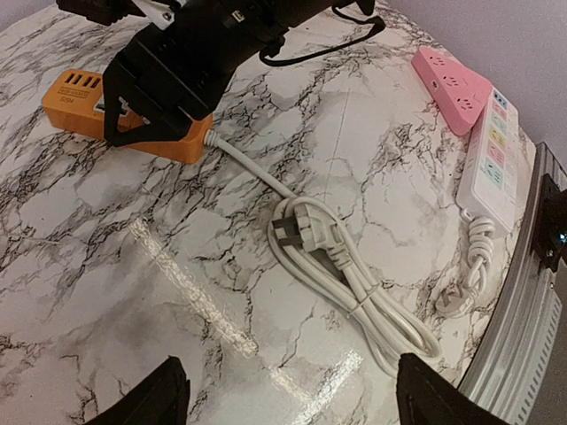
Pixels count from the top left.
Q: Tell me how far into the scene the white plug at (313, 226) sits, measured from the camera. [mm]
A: 207 millimetres.
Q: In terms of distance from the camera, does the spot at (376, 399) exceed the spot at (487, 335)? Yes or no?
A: No.
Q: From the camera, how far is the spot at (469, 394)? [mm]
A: 222 millimetres.
